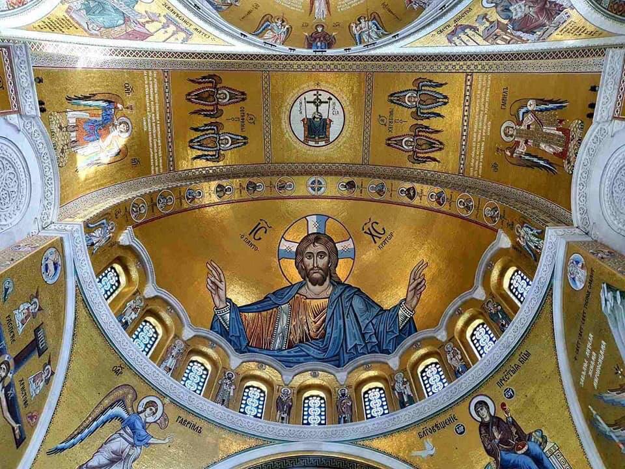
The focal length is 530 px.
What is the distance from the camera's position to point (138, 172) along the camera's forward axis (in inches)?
555

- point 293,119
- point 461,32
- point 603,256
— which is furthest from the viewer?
point 293,119

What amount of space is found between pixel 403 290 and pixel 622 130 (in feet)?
24.3

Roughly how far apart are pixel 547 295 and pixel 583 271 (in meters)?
1.56

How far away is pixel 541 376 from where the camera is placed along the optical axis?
12.0 meters

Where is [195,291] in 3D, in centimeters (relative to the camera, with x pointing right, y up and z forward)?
(-340, -166, 1541)

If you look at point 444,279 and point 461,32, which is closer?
point 461,32

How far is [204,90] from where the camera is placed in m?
14.0

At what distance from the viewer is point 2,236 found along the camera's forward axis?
9992mm

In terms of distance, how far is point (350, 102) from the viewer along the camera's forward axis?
48.3ft

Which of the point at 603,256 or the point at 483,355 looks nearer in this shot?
the point at 603,256

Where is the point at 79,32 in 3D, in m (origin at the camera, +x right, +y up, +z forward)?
(-5.01, 4.32, 11.35)

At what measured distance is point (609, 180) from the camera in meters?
10.7

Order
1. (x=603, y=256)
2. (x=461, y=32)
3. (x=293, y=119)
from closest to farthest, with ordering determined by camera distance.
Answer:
1. (x=603, y=256)
2. (x=461, y=32)
3. (x=293, y=119)

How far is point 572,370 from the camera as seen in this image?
11164 millimetres

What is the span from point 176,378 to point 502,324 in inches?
347

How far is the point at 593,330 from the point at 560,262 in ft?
5.17

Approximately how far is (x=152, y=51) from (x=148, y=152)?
2.65 meters

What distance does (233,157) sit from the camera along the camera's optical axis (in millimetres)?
15188

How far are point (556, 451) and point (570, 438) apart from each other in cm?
52

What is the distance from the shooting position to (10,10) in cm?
961

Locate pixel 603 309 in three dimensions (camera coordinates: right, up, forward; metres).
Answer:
(5.38, -1.38, 9.78)
